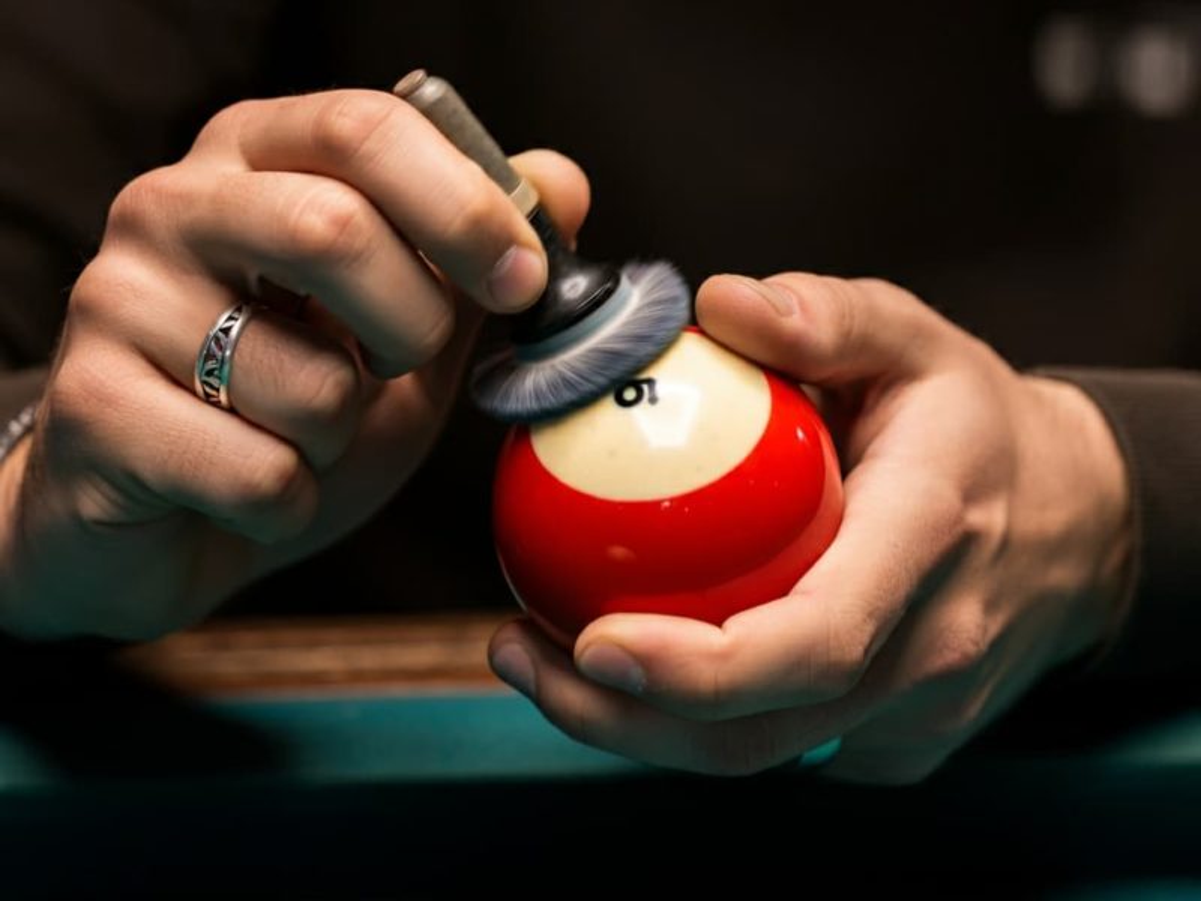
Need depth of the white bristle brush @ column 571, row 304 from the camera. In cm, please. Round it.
approximately 37 centimeters
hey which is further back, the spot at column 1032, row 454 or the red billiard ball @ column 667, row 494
the spot at column 1032, row 454
